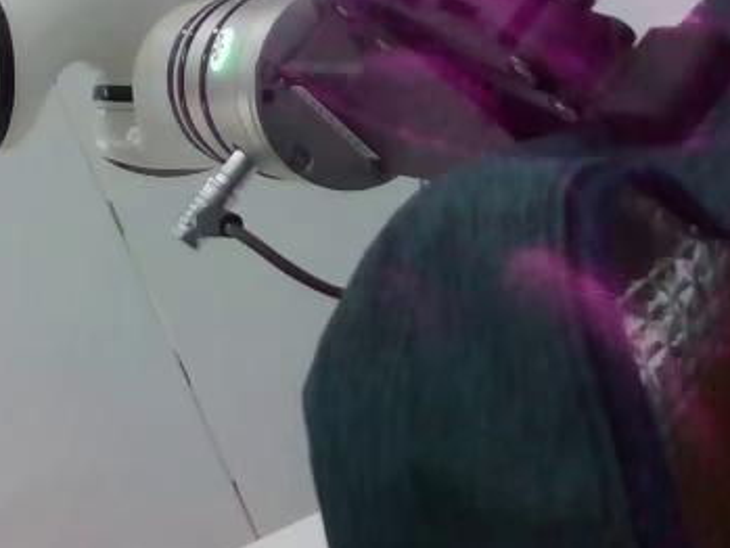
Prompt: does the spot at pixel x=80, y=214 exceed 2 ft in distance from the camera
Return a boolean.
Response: True

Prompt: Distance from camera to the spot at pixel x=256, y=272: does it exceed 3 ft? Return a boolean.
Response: True

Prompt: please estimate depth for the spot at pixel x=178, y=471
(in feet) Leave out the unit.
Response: 4.9

